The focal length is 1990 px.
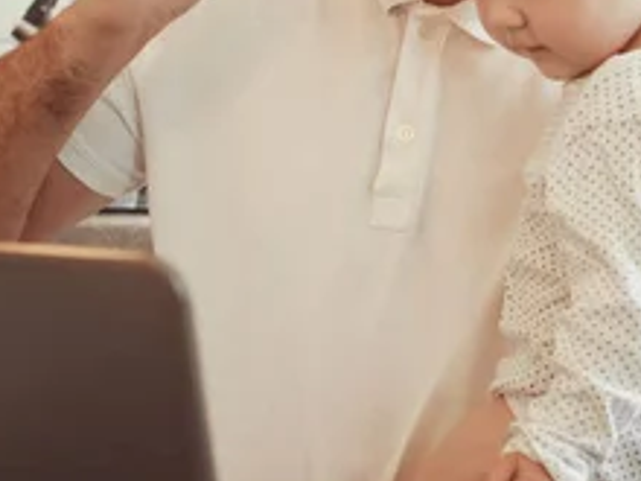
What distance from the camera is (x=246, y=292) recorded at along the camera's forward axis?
1.56 meters

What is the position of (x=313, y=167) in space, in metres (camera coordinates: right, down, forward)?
(-0.01, -0.06, 1.56)

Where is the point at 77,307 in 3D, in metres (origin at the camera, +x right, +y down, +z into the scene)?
(-0.08, 0.02, 0.64)

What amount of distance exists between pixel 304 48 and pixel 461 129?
0.50 ft

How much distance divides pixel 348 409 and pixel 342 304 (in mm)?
80

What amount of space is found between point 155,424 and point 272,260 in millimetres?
908

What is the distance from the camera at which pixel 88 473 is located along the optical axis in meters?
0.66

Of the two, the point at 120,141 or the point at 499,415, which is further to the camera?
the point at 120,141

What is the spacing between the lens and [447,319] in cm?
151

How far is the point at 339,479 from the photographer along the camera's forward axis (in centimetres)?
152

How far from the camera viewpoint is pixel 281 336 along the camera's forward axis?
1540 millimetres

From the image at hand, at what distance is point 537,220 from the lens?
135cm

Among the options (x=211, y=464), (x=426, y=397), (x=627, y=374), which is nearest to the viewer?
(x=211, y=464)

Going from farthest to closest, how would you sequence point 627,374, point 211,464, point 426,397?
1. point 426,397
2. point 627,374
3. point 211,464

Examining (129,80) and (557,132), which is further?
(129,80)

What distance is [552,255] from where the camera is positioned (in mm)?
1344

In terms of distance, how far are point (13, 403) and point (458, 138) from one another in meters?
0.90

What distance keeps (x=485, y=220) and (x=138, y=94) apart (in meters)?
0.31

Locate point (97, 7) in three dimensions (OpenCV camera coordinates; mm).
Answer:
(-165, -173, 1493)

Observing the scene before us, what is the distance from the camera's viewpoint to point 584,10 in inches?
52.5

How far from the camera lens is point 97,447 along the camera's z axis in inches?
25.9

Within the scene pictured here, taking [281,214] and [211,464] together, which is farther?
[281,214]

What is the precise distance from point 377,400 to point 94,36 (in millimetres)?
346
